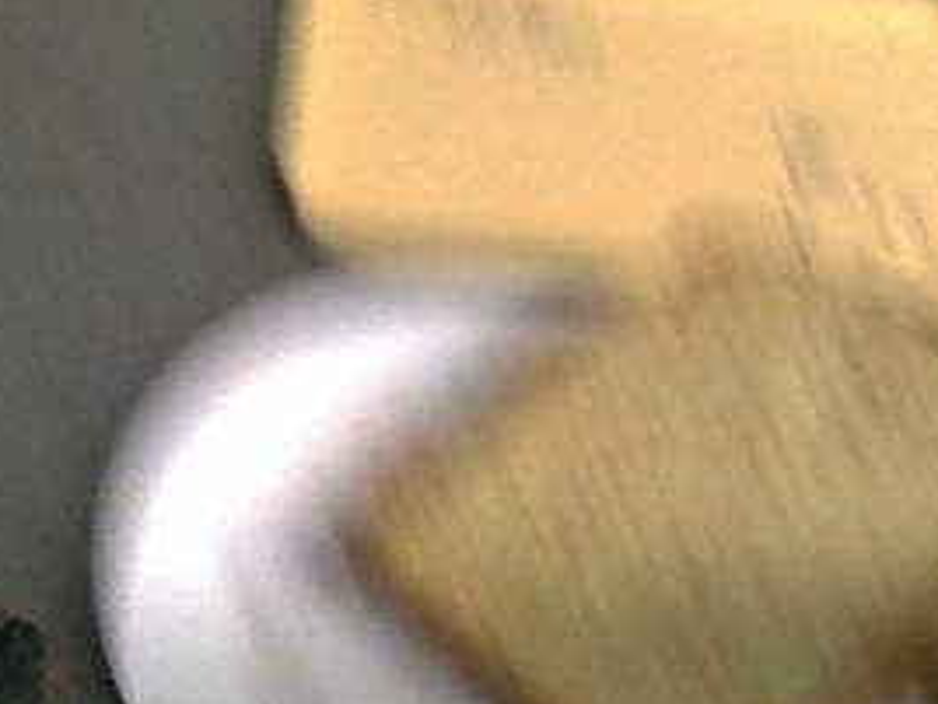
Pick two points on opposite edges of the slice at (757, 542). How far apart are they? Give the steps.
Physical span ≈ 10.6 cm
Endpoints: (595, 338), (874, 689)
Apparent span = √((874 − 595)² + (689 − 338)²) = 448 px
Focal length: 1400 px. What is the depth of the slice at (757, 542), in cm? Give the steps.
Distance from the camera = focal length × physical span / apparent span = 1400 × 10.6 / 448 = 33.1 cm
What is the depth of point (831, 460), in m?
0.33
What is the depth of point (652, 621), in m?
0.31
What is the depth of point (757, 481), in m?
0.32
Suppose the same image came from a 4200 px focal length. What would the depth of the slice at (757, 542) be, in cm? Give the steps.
Distance from the camera = focal length × physical span / apparent span = 4200 × 10.6 / 448 = 99.4 cm
